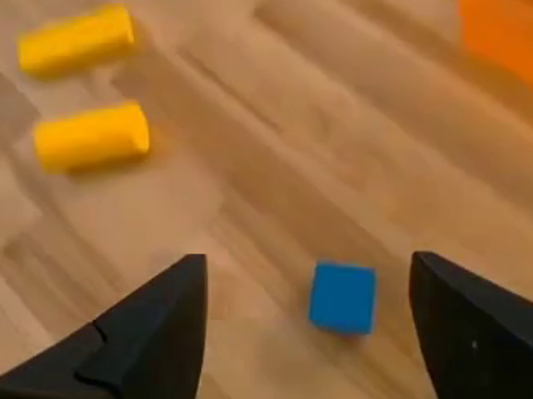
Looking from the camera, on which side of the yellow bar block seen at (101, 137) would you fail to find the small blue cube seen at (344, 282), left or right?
Left.

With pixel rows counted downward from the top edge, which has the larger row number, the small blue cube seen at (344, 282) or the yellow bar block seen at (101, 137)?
The small blue cube.

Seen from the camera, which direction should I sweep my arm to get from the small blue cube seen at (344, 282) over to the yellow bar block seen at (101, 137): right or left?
Left.

